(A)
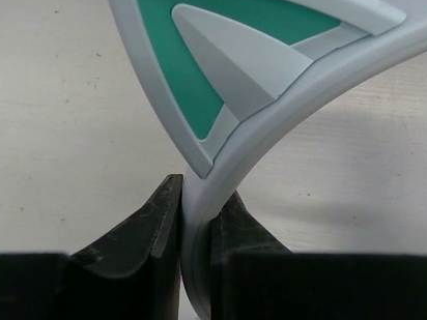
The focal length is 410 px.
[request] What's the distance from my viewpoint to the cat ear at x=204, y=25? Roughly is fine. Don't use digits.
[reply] Three inches
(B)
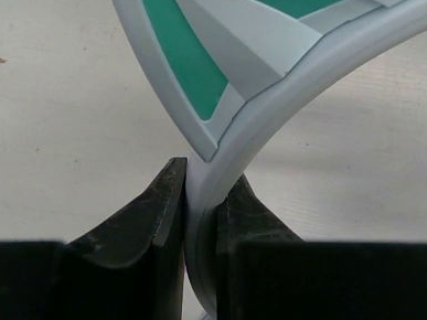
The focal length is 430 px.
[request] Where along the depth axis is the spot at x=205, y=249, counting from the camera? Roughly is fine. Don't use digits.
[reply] Four inches
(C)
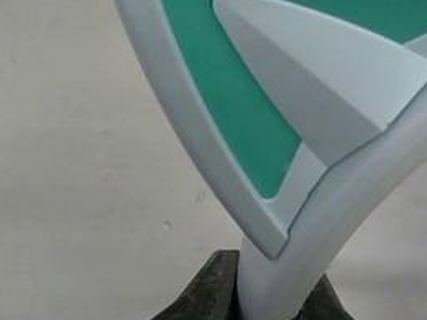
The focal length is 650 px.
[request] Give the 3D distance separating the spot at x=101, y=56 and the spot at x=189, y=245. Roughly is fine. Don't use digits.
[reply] Four inches
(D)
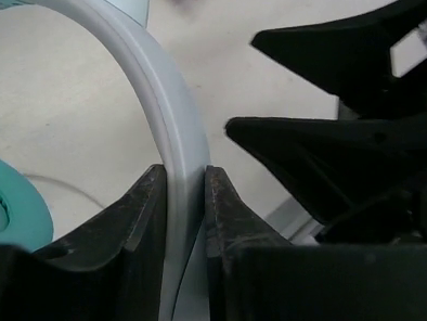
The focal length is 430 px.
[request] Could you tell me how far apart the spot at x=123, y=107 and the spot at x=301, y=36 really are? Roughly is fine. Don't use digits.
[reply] Eight inches
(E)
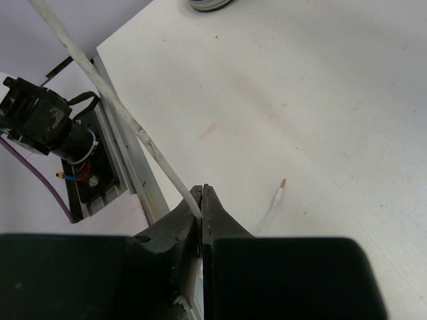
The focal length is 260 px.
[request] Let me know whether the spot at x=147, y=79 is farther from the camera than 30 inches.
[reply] No
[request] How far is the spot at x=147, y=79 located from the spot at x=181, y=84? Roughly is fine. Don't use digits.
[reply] Three inches
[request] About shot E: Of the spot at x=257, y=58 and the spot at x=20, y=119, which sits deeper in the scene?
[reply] The spot at x=257, y=58
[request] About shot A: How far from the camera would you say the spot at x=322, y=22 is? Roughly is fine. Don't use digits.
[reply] Three inches
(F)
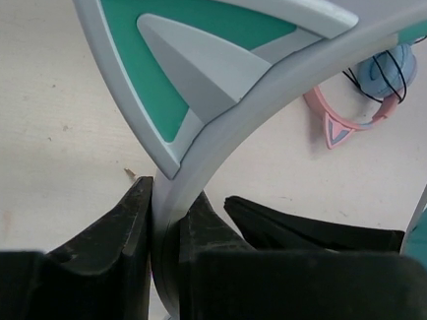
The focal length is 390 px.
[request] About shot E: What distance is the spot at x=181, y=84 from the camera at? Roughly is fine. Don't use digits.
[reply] Seventeen inches
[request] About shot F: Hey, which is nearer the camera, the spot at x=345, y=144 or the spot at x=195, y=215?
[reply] The spot at x=195, y=215
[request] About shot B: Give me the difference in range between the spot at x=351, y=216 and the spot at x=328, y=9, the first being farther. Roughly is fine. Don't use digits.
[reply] Eleven inches
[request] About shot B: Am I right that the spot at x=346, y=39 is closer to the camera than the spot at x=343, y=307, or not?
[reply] No
